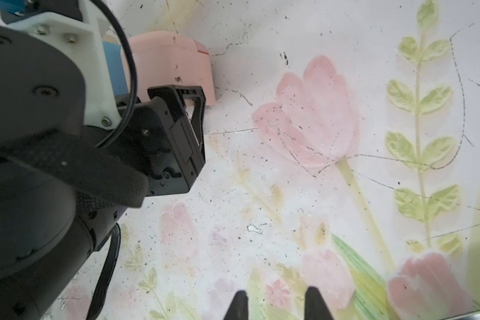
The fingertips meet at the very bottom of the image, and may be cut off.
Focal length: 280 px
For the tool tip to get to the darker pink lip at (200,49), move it 3.0 inches left, 1.6 inches up and 9.3 inches forward.
